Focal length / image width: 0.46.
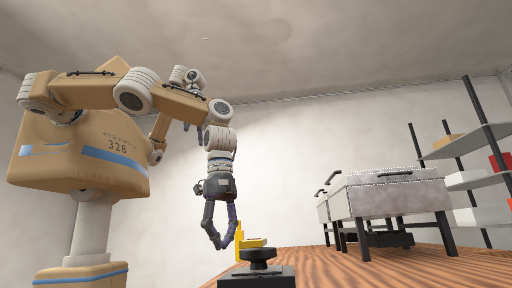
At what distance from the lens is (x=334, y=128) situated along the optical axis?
388.5 centimetres

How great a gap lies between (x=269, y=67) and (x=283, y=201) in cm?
192.3

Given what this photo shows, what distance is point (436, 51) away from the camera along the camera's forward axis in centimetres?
328.9

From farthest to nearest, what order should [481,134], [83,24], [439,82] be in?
1. [439,82]
2. [83,24]
3. [481,134]

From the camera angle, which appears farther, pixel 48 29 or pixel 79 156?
pixel 48 29

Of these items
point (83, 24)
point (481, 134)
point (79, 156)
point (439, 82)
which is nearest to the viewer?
point (79, 156)

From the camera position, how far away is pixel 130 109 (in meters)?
0.600

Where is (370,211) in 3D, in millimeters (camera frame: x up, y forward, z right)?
(-356, 1293, 604)

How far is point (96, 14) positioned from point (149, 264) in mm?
3202

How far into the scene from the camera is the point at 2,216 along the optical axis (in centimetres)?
289.0

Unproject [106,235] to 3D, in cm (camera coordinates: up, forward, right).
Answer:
(-30.3, 81.1, -49.4)

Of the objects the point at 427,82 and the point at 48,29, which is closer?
the point at 48,29

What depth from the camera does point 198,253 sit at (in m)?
3.493

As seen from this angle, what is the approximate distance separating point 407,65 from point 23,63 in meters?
5.057

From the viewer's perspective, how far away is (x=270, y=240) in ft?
11.296

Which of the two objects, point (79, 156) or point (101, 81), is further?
point (79, 156)

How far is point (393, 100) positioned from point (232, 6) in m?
2.936

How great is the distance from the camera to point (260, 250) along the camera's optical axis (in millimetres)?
549

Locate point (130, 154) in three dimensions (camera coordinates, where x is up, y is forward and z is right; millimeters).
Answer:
(-38, 884, -453)

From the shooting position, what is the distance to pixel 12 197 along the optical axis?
3.018m

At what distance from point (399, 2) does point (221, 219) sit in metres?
3.424

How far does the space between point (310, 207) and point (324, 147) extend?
0.943m

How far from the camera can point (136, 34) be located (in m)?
2.686
